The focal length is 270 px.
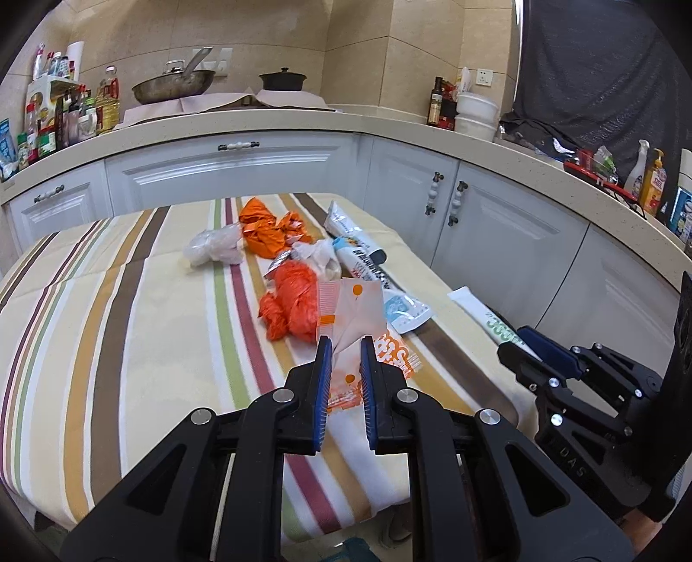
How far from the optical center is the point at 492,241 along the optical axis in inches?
21.11

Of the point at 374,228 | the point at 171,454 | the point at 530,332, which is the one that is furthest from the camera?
the point at 374,228

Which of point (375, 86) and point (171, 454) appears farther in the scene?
point (375, 86)

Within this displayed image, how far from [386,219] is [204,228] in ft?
1.92

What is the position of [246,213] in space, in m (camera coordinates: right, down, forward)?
(-0.134, -0.087, 0.330)

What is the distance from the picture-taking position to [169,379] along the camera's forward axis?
0.15m

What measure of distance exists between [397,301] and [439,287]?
0.09m

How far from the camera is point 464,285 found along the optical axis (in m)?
0.63

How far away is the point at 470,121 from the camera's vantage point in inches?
31.90

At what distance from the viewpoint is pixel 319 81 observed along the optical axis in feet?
3.54

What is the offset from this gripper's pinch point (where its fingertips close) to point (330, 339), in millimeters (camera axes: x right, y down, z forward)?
(-8, -8, -11)

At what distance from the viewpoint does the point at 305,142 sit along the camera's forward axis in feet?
2.36

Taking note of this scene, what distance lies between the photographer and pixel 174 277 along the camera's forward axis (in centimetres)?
25.0

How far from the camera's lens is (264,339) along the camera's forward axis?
0.667 ft

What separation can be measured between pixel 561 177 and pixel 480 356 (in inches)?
15.26

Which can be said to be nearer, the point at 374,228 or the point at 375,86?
the point at 374,228

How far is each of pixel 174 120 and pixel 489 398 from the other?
0.77 meters

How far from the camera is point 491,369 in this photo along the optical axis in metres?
0.20

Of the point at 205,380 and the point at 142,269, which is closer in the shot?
the point at 205,380

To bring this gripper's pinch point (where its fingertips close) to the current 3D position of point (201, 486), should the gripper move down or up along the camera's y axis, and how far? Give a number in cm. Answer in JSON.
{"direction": "down", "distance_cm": 1.7}

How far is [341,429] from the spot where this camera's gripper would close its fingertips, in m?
0.06

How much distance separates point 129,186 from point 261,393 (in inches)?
27.03

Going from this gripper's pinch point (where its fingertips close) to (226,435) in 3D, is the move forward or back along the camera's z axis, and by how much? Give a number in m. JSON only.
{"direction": "back", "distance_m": 0.066}

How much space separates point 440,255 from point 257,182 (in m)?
0.55

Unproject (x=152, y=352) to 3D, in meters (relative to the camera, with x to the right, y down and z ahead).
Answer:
(-0.159, 0.059, 0.170)

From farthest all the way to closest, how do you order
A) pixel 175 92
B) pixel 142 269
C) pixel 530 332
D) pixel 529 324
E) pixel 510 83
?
pixel 510 83 → pixel 175 92 → pixel 529 324 → pixel 142 269 → pixel 530 332

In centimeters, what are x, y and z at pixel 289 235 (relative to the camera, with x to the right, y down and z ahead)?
(-6.6, -5.1, 29.8)
